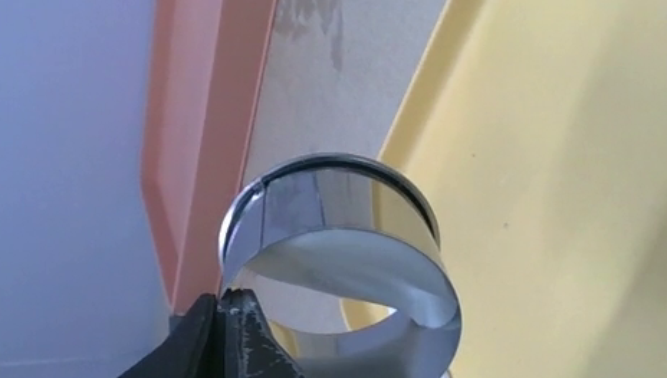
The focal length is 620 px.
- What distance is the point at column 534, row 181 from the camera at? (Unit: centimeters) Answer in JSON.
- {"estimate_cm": 21.2}
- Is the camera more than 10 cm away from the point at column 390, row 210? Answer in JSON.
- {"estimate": true}
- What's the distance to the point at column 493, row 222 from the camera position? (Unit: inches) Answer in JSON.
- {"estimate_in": 9.0}
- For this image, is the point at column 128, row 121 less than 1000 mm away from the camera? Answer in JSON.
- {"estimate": true}
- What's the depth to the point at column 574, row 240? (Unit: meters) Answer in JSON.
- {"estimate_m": 0.198}
